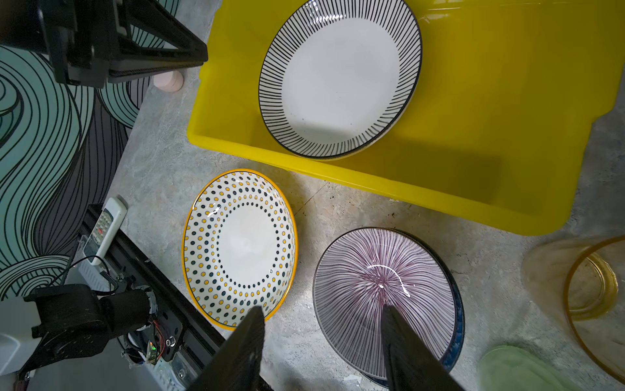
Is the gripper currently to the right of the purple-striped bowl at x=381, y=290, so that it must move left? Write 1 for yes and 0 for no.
0

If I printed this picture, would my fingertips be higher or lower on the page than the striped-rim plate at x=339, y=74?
lower

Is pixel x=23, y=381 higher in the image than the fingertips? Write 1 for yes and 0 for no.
0

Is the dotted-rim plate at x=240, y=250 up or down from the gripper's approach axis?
down

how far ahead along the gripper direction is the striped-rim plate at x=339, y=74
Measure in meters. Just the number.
0.261

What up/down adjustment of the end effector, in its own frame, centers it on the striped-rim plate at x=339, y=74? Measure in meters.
up by 0.087

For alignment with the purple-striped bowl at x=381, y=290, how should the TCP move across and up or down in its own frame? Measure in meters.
right by 0.062, down by 0.094

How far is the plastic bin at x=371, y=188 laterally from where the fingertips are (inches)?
right by 1.7

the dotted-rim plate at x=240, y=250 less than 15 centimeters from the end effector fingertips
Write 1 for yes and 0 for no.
0

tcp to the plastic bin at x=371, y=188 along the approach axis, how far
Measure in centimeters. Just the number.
10.1

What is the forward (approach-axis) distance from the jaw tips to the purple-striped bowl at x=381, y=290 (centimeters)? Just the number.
9.3

